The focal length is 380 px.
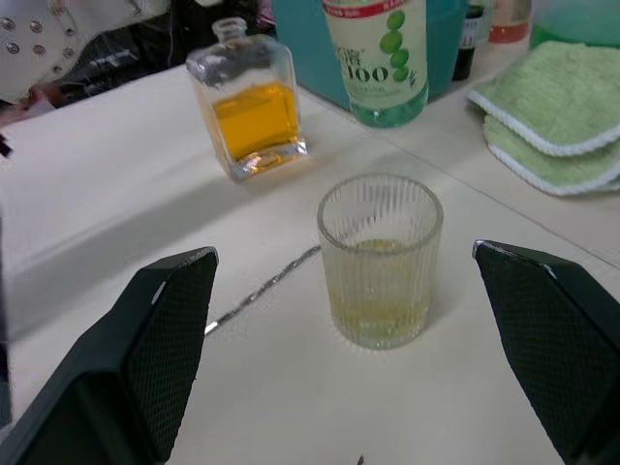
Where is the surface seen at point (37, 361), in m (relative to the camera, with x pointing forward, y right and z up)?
(0.271, -0.195, -0.095)

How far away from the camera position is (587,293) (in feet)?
0.220

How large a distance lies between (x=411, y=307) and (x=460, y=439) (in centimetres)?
7.5

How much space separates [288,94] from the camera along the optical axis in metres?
0.375

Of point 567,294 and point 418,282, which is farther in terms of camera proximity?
point 418,282

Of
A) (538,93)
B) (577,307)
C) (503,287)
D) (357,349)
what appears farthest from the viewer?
(538,93)

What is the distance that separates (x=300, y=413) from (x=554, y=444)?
17.9 centimetres

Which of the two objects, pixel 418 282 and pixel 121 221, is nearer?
pixel 418 282

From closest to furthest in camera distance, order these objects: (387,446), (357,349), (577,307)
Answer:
1. (577,307)
2. (387,446)
3. (357,349)

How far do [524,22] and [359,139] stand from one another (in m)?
0.357

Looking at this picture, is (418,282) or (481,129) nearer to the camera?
(418,282)

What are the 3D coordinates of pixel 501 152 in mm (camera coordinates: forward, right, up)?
(373, 189, 76)

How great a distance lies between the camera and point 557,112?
0.341 m

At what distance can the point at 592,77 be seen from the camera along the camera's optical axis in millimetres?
334

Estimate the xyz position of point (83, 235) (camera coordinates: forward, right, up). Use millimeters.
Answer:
(366, -218, -6)

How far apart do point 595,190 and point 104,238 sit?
439mm

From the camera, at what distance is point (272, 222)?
354 mm

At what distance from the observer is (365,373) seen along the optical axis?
24.3 cm

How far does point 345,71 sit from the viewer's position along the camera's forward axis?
10.40 inches

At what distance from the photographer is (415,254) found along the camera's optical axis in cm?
19.2

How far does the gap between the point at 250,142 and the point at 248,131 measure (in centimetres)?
1.3

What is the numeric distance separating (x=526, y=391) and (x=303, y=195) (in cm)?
30.9

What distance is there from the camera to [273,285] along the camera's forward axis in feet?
0.983
